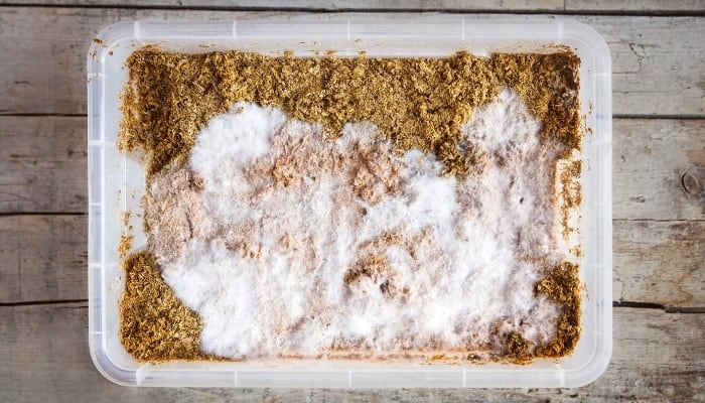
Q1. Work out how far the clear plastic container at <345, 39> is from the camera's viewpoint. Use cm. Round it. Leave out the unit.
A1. 53

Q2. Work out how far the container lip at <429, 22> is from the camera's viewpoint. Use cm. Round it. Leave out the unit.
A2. 52

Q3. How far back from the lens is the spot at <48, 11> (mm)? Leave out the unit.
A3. 561

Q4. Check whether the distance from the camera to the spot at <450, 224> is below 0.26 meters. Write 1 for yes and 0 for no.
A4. 0

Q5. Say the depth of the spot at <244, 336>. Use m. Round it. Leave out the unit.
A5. 0.55

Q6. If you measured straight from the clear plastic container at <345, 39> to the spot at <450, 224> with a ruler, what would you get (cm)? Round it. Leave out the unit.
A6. 16

